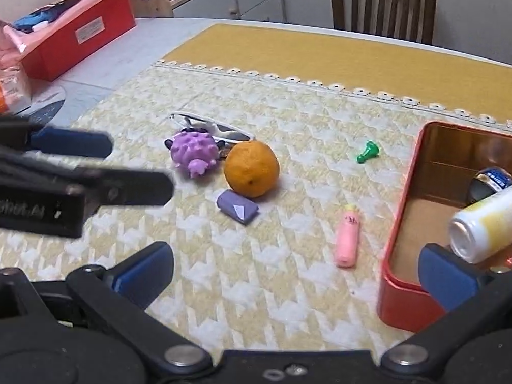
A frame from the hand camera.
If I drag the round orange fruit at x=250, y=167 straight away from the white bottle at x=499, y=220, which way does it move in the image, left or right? left
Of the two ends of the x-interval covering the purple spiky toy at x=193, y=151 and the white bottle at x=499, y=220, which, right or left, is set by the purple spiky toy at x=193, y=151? left
